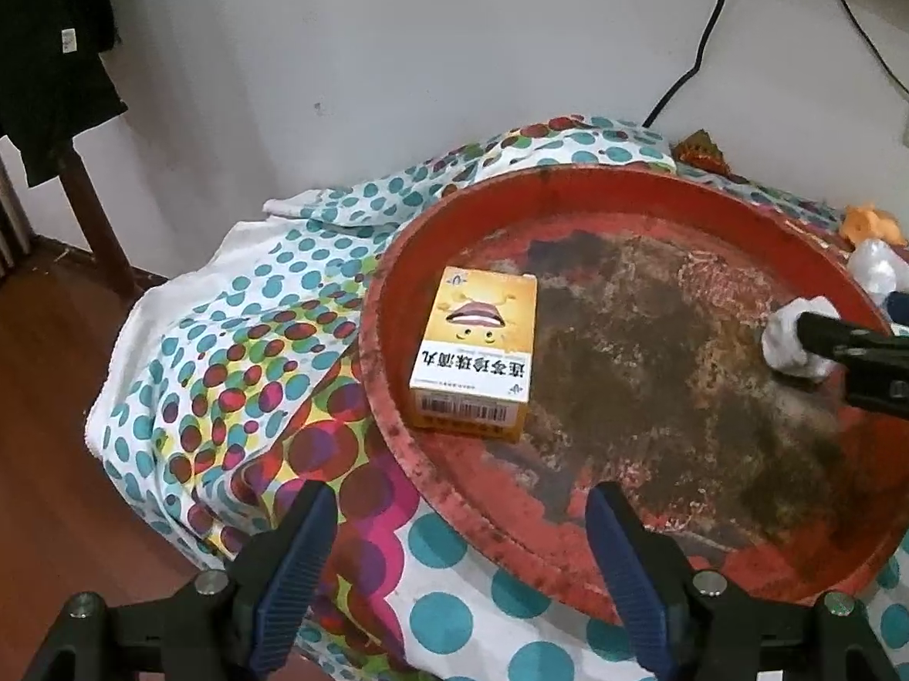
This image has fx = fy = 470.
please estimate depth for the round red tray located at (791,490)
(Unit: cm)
Approximately 18.7 cm.

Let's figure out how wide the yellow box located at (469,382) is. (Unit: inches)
Just about 2.0 in.

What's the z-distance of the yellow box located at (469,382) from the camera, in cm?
19.9 cm.

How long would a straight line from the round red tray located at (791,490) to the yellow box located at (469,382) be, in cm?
Straight line: 17.0 cm.

